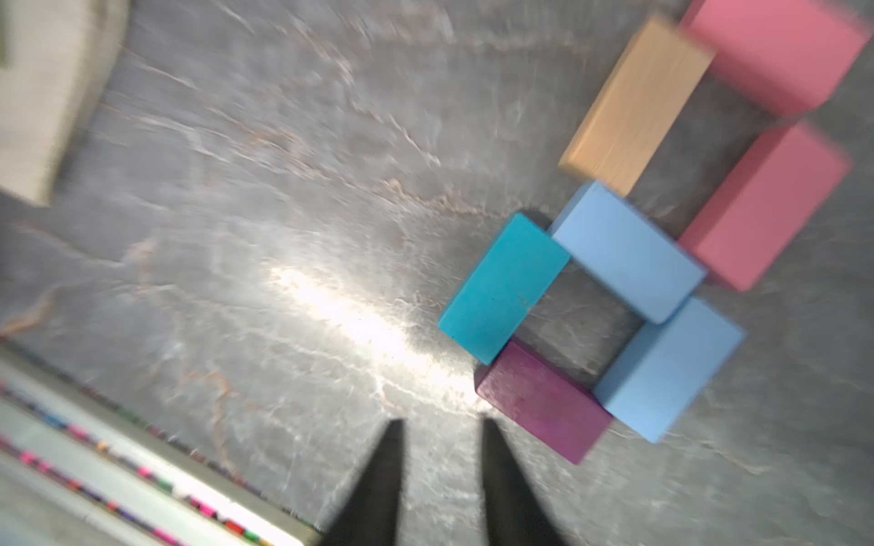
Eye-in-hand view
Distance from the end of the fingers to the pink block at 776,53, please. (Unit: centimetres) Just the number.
18
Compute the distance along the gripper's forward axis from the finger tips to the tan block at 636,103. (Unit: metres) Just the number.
0.08
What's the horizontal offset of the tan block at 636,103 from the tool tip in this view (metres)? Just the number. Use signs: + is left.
-0.08
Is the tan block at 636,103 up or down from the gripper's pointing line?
up
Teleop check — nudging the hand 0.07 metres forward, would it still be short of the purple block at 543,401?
no
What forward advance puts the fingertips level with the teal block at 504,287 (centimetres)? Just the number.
5
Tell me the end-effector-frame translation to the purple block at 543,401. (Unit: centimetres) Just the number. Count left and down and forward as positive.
[-5, 3, 4]
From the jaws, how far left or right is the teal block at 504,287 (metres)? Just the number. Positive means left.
-0.03
